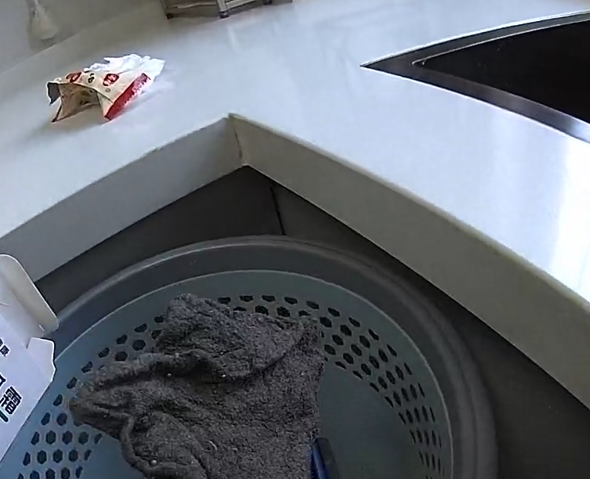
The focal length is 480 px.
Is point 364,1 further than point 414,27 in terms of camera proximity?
Yes

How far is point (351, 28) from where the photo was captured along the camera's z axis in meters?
0.411

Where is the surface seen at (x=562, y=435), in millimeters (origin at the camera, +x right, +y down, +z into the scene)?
(106, 69, 155)

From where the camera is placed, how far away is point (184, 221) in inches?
11.74

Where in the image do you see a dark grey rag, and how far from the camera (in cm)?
(228, 438), 10.5 cm

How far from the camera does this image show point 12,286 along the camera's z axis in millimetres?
179

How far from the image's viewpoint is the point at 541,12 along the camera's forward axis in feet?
1.361

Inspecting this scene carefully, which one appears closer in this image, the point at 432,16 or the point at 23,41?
the point at 432,16

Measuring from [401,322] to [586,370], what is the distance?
10.7 cm

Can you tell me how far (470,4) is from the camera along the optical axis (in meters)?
0.460

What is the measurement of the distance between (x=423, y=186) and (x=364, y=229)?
0.150 feet

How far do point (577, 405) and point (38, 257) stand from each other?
271 mm

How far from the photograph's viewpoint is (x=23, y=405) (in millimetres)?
163

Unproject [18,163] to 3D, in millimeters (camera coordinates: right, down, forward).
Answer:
(-207, -69, 325)

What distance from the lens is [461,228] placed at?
15.7 centimetres

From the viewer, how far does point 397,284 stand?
0.741ft

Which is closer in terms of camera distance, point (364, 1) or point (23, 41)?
point (364, 1)
